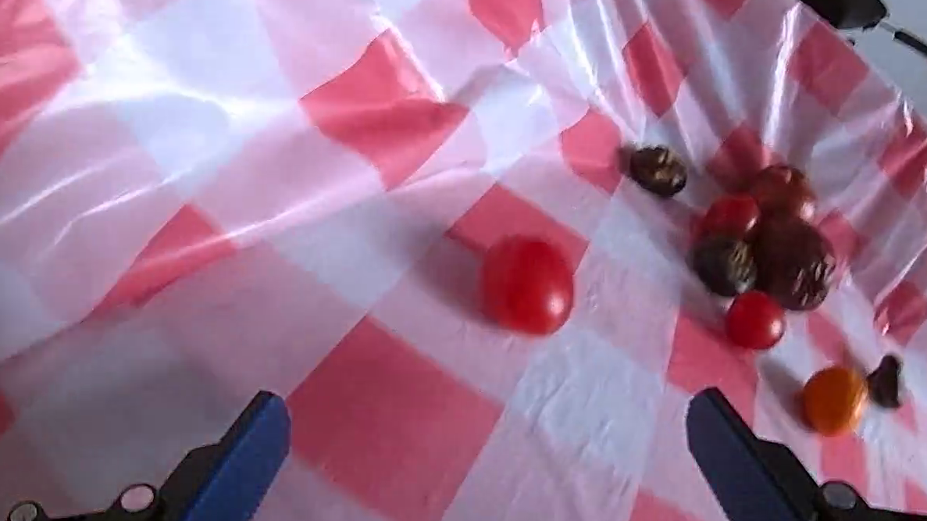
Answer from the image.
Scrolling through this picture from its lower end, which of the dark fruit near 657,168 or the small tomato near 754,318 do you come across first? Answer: The small tomato.
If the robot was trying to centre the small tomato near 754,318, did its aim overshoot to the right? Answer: No.
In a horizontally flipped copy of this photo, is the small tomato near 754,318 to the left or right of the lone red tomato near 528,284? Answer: Left.
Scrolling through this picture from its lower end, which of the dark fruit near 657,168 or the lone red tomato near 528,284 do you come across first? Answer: The lone red tomato.
